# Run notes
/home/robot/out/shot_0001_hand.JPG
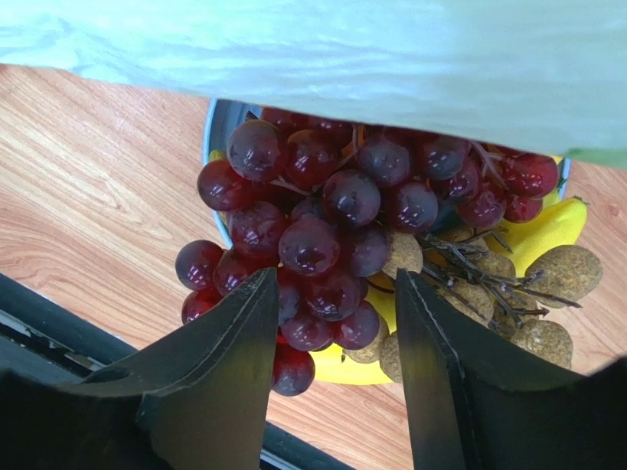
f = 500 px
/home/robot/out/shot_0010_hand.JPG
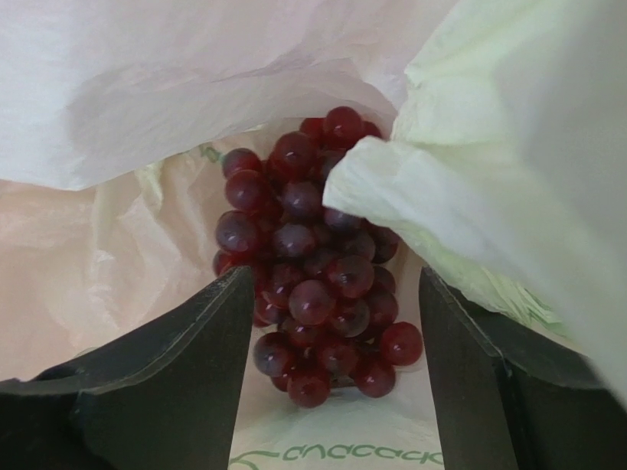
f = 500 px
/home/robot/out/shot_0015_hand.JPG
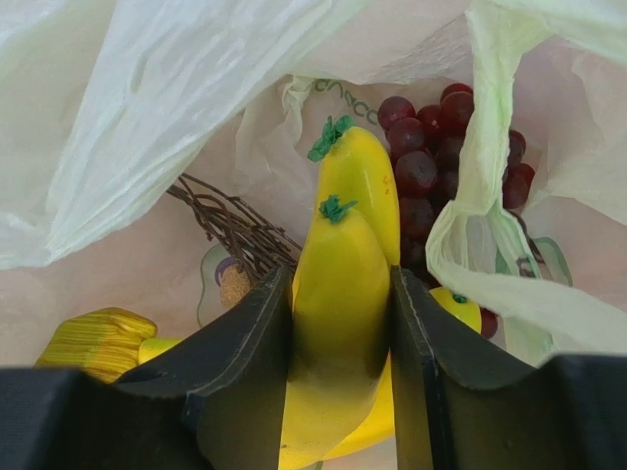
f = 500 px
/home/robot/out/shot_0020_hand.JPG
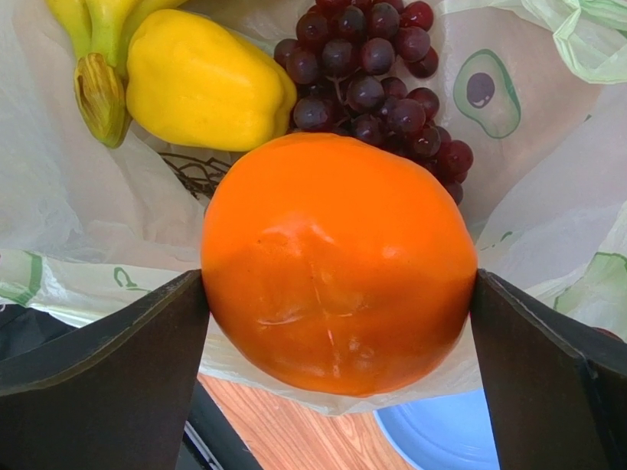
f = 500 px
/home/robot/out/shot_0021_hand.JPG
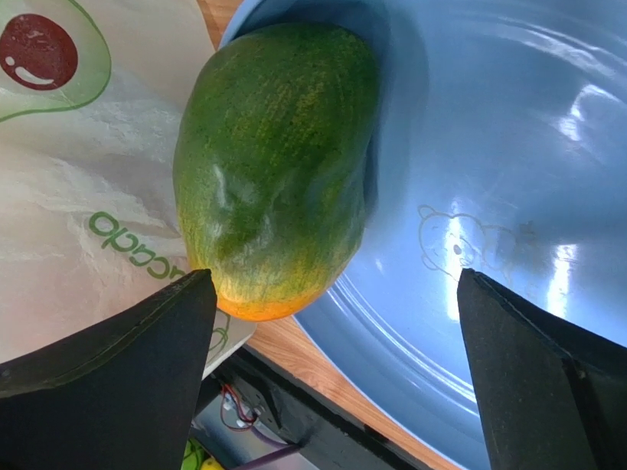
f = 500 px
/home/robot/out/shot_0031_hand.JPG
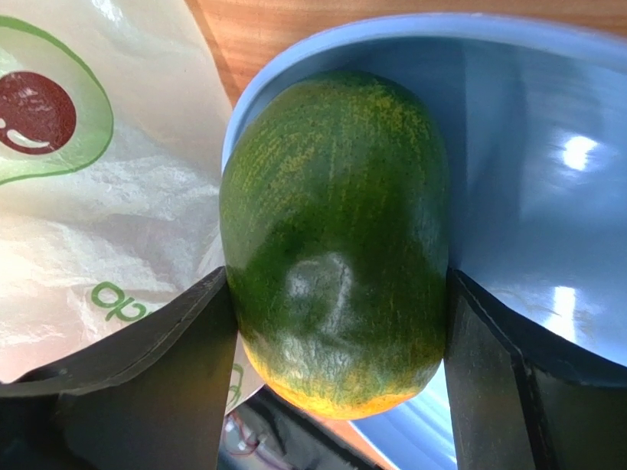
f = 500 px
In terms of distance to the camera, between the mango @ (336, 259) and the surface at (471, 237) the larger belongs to the surface at (471, 237).
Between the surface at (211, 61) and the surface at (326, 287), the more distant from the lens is the surface at (211, 61).
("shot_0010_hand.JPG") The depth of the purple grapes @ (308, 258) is 224 mm.
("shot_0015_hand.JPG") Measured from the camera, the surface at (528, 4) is 152 mm away.
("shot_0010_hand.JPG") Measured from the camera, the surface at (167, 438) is 80 mm away.
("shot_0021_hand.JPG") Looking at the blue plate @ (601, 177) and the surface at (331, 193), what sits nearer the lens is the blue plate @ (601, 177).
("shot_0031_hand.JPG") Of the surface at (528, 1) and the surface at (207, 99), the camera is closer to the surface at (528, 1).
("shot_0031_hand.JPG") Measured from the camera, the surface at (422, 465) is 208 mm away.
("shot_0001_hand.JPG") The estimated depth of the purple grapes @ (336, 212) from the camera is 166 mm.
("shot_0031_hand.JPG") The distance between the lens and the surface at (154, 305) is 166 mm.
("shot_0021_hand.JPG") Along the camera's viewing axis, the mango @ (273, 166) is 127 mm out.
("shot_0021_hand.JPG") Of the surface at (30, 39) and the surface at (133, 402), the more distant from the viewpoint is the surface at (30, 39).
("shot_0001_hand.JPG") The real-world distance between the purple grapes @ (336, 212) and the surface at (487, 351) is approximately 91 mm.
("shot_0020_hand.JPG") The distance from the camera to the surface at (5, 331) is 373 mm.
